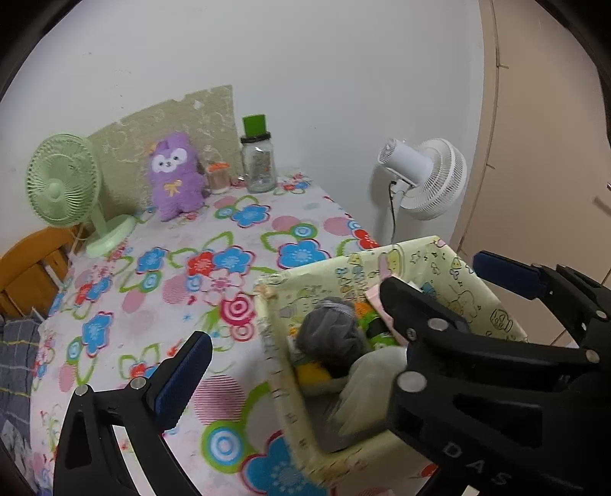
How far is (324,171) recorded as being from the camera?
71.4 centimetres

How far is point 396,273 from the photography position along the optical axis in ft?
0.753

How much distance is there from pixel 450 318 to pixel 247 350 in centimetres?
22.4

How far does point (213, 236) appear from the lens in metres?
0.413

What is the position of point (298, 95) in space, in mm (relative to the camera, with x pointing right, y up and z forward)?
(-28, 476, 526)

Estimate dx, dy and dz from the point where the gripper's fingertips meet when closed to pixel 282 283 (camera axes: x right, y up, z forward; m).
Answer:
(-0.021, 0.021, 0.064)

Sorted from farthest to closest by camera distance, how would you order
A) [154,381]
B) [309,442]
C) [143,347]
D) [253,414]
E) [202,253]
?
[202,253]
[143,347]
[253,414]
[309,442]
[154,381]

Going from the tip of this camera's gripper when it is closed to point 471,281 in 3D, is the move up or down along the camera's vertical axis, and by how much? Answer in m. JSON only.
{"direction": "up", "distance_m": 0.021}

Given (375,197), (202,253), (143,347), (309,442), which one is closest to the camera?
(309,442)

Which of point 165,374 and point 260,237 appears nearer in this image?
point 165,374

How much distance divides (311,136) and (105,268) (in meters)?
0.646

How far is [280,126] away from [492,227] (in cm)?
102.1

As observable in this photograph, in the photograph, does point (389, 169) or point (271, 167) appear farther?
point (389, 169)

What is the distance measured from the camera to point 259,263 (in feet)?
1.154

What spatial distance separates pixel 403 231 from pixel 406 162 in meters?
0.502

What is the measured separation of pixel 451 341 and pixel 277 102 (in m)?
0.673

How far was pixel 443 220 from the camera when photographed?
3.515 feet

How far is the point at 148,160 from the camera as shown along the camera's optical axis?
1.458 feet

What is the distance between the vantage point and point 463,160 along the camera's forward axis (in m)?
0.536

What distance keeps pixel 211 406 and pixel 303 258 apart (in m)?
0.242

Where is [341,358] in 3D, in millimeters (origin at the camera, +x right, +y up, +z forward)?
(26, -70, 170)

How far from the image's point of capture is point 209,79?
0.414 m

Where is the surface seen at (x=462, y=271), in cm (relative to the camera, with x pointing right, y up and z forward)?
(14.8, -0.4, 19.1)

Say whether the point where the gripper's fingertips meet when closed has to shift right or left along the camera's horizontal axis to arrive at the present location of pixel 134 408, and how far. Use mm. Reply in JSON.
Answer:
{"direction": "left", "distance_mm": 56}

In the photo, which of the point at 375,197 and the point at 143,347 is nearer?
the point at 143,347

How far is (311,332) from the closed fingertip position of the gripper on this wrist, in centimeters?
5.2

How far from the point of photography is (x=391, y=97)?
59.9cm
